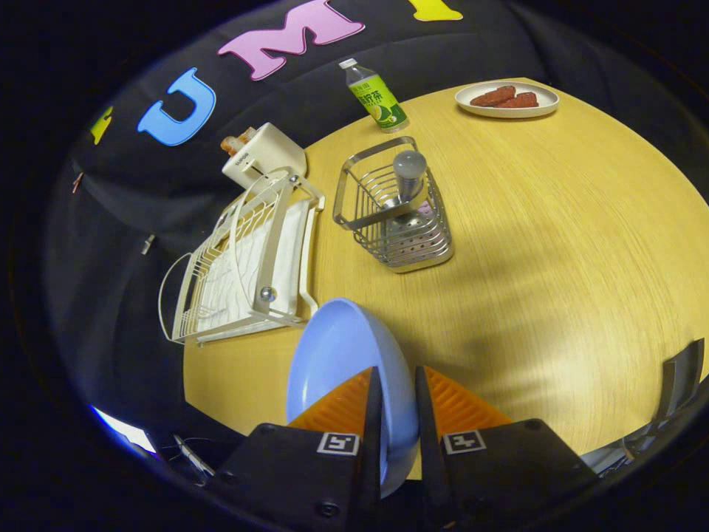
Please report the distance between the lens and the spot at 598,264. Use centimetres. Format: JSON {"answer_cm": 11.7}
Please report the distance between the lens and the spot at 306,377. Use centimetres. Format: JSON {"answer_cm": 21.8}
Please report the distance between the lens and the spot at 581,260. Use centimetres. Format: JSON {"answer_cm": 12.9}
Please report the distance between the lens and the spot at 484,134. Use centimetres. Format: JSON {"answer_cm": 26.7}
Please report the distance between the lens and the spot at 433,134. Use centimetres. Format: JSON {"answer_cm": 33.2}
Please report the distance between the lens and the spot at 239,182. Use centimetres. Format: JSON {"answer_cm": 44.5}
